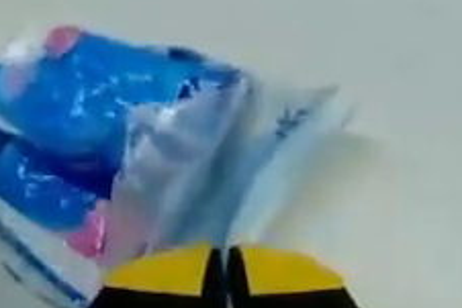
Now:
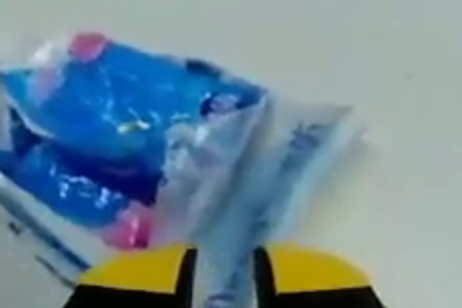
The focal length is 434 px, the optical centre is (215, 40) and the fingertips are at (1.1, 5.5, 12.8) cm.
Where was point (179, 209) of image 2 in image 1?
[146, 206]
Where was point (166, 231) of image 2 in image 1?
[132, 231]
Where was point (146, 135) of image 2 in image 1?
[110, 125]
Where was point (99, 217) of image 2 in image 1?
[63, 218]
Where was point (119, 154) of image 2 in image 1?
[85, 148]
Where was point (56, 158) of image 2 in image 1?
[24, 156]
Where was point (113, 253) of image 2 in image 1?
[80, 257]
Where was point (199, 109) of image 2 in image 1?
[177, 97]
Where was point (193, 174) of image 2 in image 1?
[158, 165]
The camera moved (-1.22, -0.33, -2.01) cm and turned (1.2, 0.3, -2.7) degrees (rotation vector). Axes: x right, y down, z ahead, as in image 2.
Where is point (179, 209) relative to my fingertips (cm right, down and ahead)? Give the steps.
In image 1: (146, 206)
Lens distortion: noticeable, but triangulation still works here
Without the rotation = (146, 206) rotated by (-1.2, -0.3, 2.7) degrees = (135, 213)
Shift in x = 135 − 179 = -44 px
Pixels from centre = 135 − 215 = -80 px
Depth = (focal length × move right − pixels from centre × move ahead) ÷ shift = (434 × (-1.22) − (-80) × (-2.01)) ÷ (-44) = (-529.48 − 160.8) ÷ (-44) = -690.28 ÷ (-44) = 15.7 cm
Right of the camera ≈ -1.4 cm
Down from the camera ≈ 6.5 cm
From the fingertips = (right, down, depth) − fingertips = (-1.4, 6.5, 15.7) − (1.1, 5.5, 12.8) = (-2.5, 1.0, 2.9) cm
Would the fingertips close on that exact spot? no
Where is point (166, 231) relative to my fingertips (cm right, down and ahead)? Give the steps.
In image 1: (132, 231)
Lens distortion: too large to triangulate
Depth ≈ 14.9 cm
Right of the camera ≈ -1.8 cm
Down from the camera ≈ 7.1 cm
From the fingertips = (right, down, depth) − fingertips = (-1.8, 7.1, 14.9) − (1.1, 5.5, 12.8) = (-2.9, 1.6, 2.1) cm
Would the fingertips close on that exact spot? no
